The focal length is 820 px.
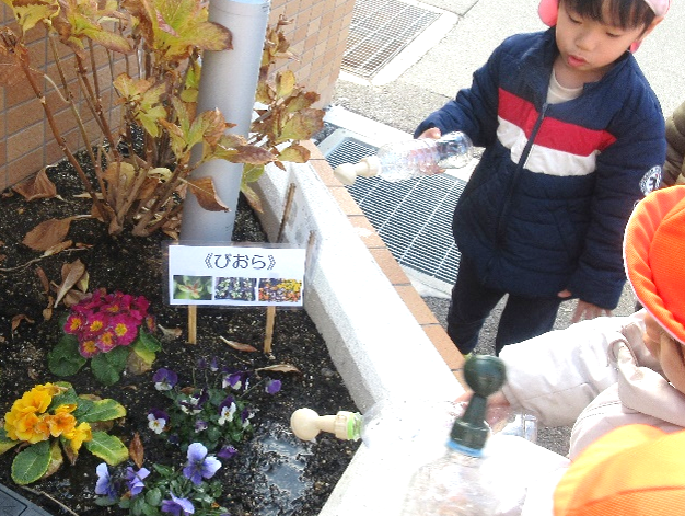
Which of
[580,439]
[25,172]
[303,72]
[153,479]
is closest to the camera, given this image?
[580,439]

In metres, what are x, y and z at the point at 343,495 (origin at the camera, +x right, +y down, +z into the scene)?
(0.00, 0.52, 1.82)

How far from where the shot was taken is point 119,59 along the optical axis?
2.54m

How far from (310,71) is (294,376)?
2350mm

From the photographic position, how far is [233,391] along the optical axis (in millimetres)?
2045

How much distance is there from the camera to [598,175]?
2306mm

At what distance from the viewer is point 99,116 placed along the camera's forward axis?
6.96 ft

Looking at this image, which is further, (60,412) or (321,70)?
(321,70)

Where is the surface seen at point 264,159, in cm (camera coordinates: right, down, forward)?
(-18, -22, 183)

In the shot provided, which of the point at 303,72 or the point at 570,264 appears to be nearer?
the point at 570,264

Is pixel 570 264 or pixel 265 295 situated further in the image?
pixel 570 264

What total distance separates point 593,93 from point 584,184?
0.89ft

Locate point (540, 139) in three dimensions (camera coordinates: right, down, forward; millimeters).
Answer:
(544, -327, 2295)

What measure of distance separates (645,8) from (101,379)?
1.60 meters

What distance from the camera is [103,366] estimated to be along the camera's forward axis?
1954 millimetres

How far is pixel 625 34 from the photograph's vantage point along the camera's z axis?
6.79 ft

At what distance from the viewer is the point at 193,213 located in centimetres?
212

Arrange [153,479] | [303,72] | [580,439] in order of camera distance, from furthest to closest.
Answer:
[303,72], [153,479], [580,439]

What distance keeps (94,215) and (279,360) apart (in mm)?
669

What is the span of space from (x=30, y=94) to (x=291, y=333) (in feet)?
3.30

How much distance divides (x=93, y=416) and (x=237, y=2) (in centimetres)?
97

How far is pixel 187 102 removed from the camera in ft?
6.56

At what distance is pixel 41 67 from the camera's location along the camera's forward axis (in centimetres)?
227
